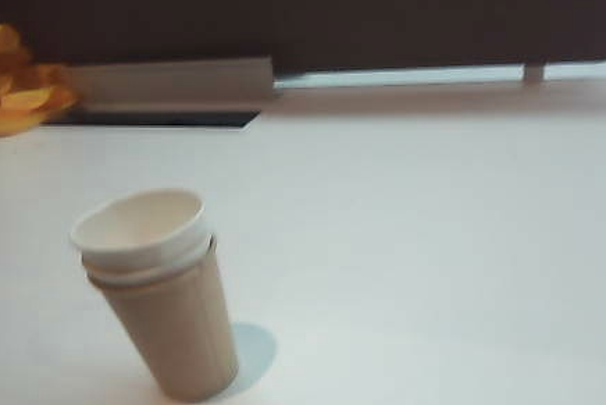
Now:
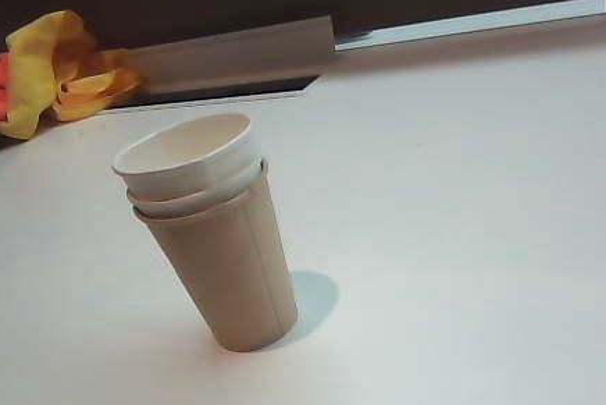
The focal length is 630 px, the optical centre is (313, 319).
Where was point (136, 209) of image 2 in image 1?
[91, 277]
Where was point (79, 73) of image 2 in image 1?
[14, 85]
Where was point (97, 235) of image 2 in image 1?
[37, 269]
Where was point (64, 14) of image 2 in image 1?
[0, 29]
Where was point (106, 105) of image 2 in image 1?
[41, 120]
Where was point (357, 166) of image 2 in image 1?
[294, 216]
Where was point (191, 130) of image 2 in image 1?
[144, 199]
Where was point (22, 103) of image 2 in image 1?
out of view
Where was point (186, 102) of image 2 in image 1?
[125, 126]
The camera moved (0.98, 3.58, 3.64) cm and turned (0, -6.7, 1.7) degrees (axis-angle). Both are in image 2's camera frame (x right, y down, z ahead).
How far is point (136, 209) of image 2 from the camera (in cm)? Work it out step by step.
In image 1: (91, 277)
Lens distortion: small
With the camera's turn undone = (91, 277) rotated by (0, 6.7, -1.7) degrees = (170, 284)
Disparity in y = 284 - 209 = 75 px
Pixels from centre = 284 - 319 = -35 px
Depth = (focal length * move down - pixels from centre * move ahead) / disparity = (630 * 3.58 - (-35) * 3.64) / 75 = (2255.4 - (-127.4)) / 75 = 2382.8 / 75 = 31.8 cm
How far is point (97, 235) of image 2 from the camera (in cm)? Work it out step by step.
In image 1: (37, 269)
Lens distortion: small
With the camera's turn undone = (37, 269) rotated by (0, 6.7, -1.7) degrees = (120, 278)
Disparity in y = 278 - 235 = 43 px
Pixels from centre = 278 - 319 = -41 px
Depth = (focal length * move down - pixels from centre * move ahead) / disparity = (630 * 3.58 - (-41) * 3.64) / 43 = (2255.4 - (-149.24)) / 43 = 2404.64 / 43 = 55.9 cm
